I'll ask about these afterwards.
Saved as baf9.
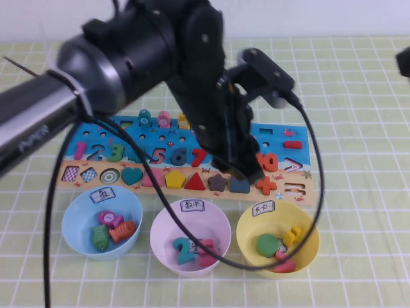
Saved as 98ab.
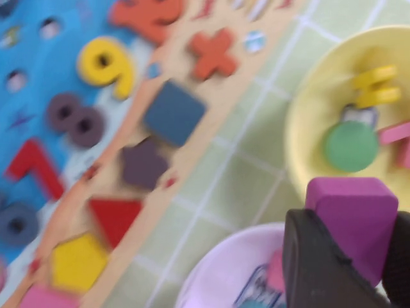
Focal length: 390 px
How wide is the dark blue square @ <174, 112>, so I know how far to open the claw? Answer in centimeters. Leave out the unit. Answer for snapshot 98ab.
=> 3.3
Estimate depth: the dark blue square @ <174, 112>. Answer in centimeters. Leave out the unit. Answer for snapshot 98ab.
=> 25.4
